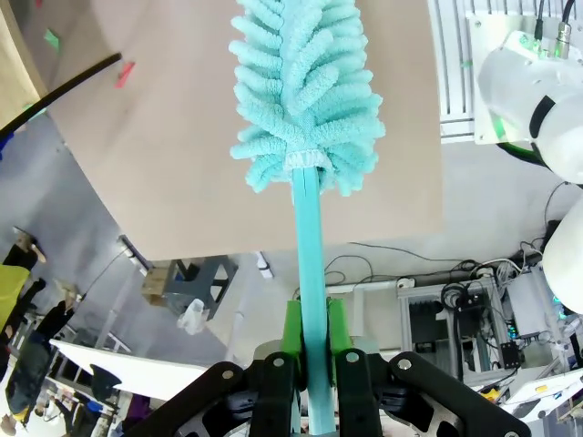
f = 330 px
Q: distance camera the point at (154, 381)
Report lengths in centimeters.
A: Estimated at 142 centimeters.
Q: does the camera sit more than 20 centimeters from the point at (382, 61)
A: Yes.
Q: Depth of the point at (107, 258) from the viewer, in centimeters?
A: I'd estimate 229 centimeters.
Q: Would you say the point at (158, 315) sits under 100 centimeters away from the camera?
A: No.
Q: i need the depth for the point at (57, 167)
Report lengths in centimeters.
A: Approximately 172 centimeters.
